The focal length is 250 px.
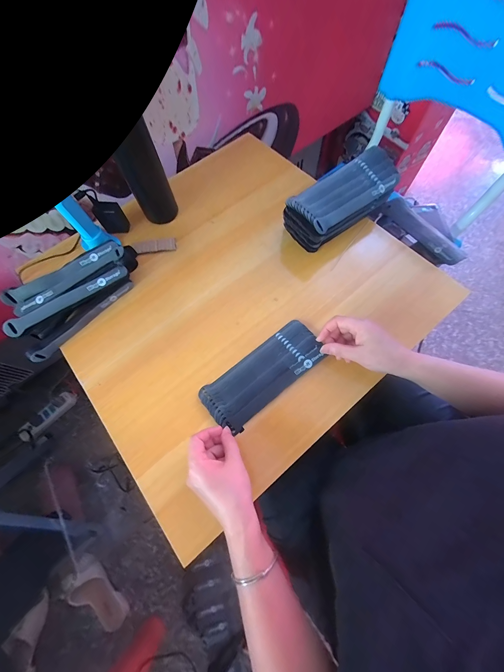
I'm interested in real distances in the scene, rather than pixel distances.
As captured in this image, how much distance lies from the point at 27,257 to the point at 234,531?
0.696 m

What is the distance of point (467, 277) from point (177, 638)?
1677 mm

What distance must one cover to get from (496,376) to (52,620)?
1167 millimetres

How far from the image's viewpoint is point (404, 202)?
0.619m

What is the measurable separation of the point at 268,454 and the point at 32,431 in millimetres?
916

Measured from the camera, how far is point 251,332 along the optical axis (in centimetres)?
41.3

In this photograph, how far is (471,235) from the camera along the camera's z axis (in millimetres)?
1297

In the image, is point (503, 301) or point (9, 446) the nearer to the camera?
point (9, 446)

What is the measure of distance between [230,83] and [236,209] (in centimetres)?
35.4

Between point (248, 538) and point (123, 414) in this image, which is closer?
point (248, 538)

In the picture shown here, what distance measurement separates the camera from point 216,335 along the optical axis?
0.413 metres

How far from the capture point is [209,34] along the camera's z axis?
53.6 cm

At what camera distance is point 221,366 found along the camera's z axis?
397mm

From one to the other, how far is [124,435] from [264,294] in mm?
318

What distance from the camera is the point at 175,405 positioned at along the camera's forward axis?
389 millimetres

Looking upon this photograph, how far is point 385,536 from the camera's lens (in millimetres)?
177

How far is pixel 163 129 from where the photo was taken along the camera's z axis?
579mm

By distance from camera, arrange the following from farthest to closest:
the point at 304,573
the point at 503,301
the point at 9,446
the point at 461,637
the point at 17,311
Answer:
the point at 503,301 → the point at 9,446 → the point at 17,311 → the point at 304,573 → the point at 461,637

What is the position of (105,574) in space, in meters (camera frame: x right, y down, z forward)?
(-0.411, 0.671, 0.697)

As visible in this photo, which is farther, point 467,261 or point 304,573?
point 467,261

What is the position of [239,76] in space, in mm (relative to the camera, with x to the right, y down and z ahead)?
(-31, -660, 630)

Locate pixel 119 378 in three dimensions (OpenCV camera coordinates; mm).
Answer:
(-215, 70, 403)

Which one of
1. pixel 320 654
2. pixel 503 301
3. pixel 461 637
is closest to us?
pixel 461 637
